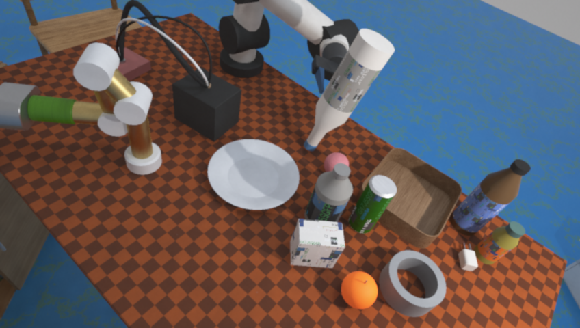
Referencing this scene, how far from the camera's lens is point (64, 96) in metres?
0.84

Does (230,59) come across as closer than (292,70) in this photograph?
Yes

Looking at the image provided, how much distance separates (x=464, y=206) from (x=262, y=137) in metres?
0.48

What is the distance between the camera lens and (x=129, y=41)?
102.9 cm

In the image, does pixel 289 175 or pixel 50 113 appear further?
pixel 289 175

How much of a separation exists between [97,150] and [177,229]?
0.26m

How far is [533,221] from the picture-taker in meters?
2.02

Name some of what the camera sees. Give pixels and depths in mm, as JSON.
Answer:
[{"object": "plate", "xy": [253, 174], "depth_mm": 777}, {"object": "bottle", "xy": [349, 83], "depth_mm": 693}, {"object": "box", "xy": [317, 243], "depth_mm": 601}]

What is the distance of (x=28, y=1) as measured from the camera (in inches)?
60.54

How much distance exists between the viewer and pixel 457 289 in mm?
686

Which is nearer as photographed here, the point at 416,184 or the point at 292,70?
the point at 416,184

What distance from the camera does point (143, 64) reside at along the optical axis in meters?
0.92

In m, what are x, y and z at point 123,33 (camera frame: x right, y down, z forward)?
(-0.409, -0.320, 0.867)

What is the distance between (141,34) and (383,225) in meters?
0.89

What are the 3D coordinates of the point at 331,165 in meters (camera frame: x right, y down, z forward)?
(0.092, 0.004, 0.785)

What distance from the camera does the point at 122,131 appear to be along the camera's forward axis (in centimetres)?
66.5

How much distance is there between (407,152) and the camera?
856 mm

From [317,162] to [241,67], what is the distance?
0.36 meters
